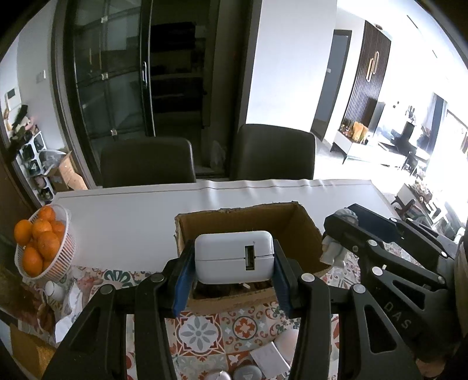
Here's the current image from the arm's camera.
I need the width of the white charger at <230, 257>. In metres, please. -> 0.027 m
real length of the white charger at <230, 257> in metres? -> 0.041 m
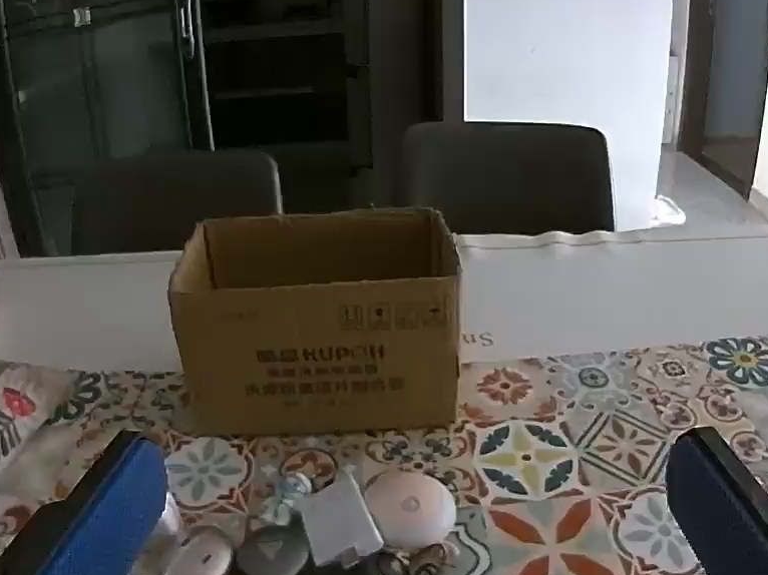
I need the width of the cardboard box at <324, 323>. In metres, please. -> 0.227 m
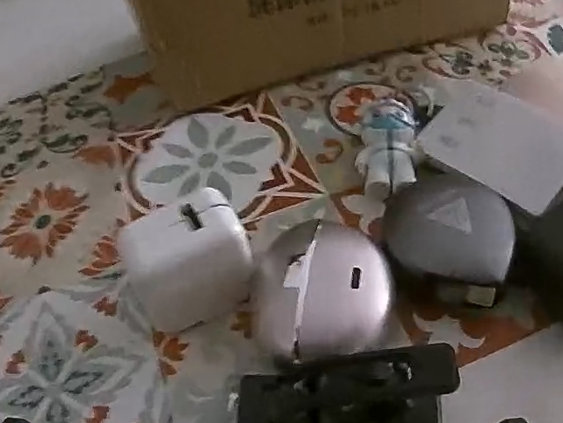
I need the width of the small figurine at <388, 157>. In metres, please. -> 0.024 m
